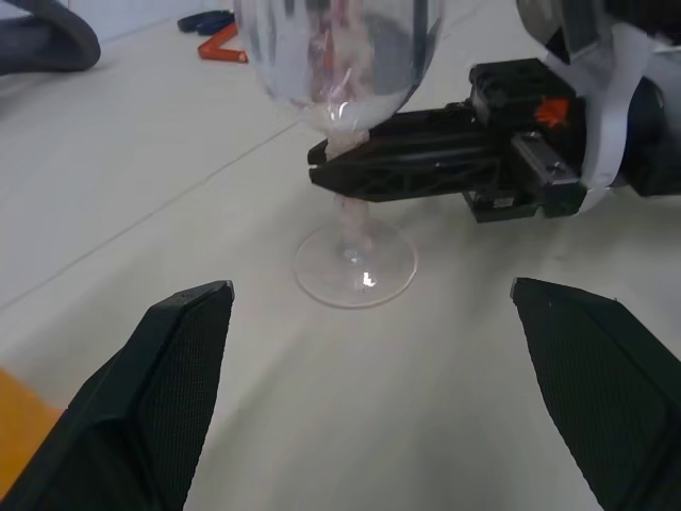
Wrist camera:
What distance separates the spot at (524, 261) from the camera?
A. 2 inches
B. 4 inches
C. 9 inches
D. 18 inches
C.
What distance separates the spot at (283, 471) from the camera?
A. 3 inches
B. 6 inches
B.
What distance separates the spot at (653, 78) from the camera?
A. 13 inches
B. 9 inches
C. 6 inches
C.
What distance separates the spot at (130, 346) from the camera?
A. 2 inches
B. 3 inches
B.
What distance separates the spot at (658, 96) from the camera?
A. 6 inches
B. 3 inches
A.
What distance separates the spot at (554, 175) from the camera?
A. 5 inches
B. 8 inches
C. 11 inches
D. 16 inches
A.
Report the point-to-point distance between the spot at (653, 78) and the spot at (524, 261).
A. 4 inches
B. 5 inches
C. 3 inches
A.
